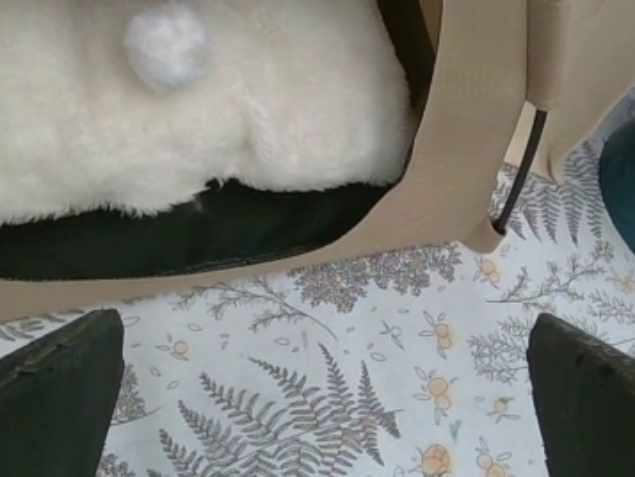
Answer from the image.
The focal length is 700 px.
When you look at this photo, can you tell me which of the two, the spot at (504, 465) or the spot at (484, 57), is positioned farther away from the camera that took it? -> The spot at (504, 465)
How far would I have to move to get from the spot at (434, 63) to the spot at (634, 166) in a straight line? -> 24.3 cm
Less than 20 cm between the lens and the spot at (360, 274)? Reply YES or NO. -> NO
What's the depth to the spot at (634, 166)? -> 49.9 cm
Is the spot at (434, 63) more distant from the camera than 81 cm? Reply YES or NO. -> NO
